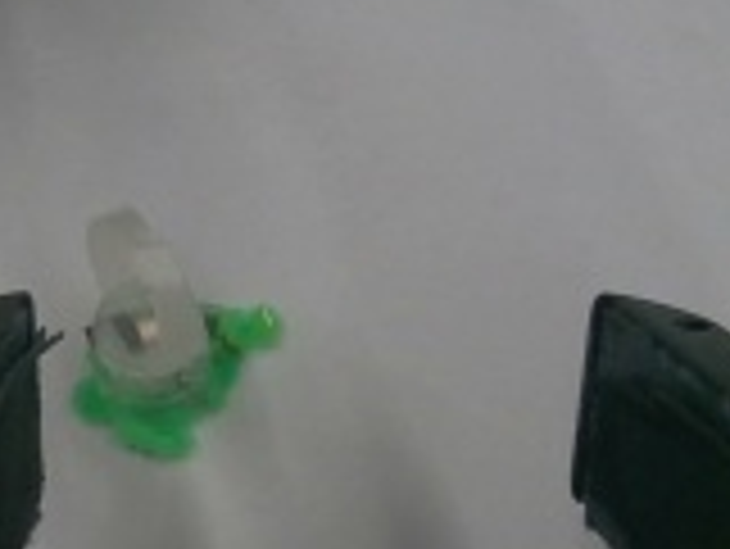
Give the 3D distance separating pixel <165, 52> and pixel <360, 61>. [inches] Number only. 1.3
i need the depth for pixel <342, 374>
[inches] Number only. 5.4
From the camera, how far is pixel <165, 52> in inches? Number only. 6.7
quick check: pixel <360, 61> or pixel <142, 215> closer to cam? pixel <142, 215>
Guess how far pixel <387, 338> is from the lens. [inches] Number only. 5.6
